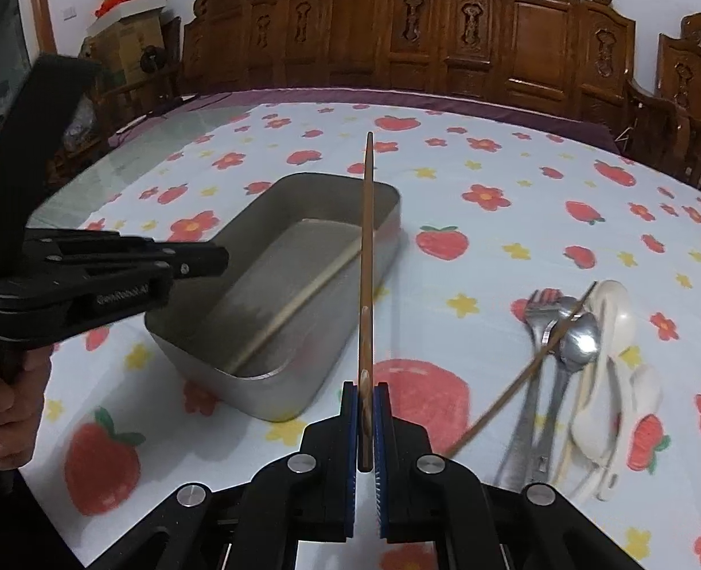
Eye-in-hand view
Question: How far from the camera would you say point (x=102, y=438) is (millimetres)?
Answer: 200 millimetres

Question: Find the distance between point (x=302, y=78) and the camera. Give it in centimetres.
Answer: 135 centimetres

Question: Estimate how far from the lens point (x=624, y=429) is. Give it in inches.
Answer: 6 inches

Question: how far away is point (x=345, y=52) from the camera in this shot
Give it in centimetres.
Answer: 122 centimetres

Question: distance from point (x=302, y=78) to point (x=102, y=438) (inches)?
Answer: 60 inches

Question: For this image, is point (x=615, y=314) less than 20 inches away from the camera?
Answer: yep

